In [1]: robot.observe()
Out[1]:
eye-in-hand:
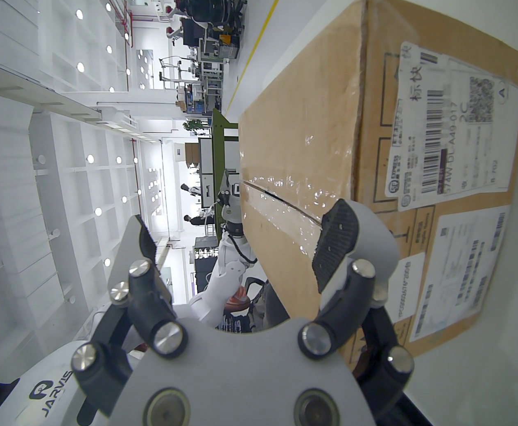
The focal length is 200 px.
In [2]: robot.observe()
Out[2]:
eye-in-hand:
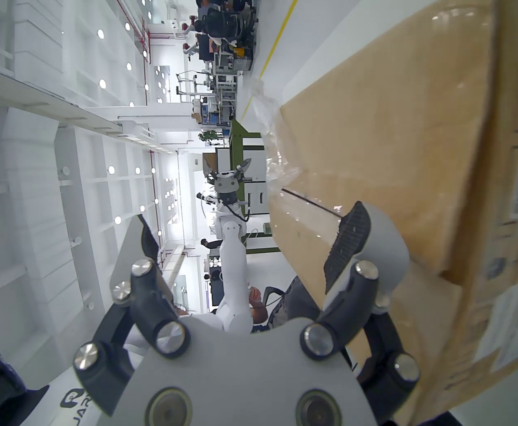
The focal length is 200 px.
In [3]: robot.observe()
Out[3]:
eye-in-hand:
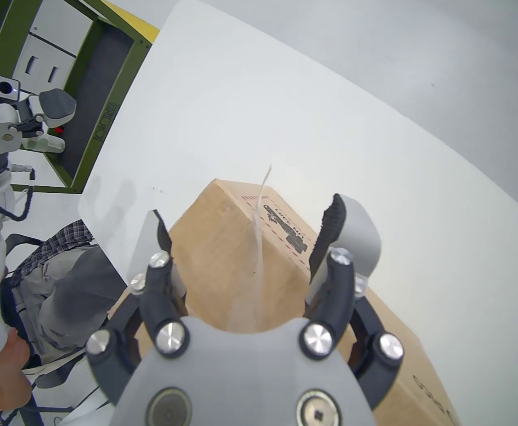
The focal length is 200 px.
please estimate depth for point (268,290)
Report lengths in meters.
0.15
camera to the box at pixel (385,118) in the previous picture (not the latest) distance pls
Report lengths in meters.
0.11
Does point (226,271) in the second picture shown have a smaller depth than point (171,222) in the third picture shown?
no
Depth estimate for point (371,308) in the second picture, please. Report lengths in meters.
0.07
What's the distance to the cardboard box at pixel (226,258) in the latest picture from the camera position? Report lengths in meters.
0.16
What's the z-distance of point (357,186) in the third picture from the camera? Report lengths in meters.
0.27
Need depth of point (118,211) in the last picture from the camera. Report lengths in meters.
0.43
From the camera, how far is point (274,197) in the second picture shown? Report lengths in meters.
0.36
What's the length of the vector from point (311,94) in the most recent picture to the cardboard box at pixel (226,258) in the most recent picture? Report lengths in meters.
0.26
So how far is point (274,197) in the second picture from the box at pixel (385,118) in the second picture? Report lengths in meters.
0.26
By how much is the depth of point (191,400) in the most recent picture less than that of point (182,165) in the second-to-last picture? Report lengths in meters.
6.24
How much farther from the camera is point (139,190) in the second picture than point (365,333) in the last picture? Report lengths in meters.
5.87
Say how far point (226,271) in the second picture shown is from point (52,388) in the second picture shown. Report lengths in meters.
0.42
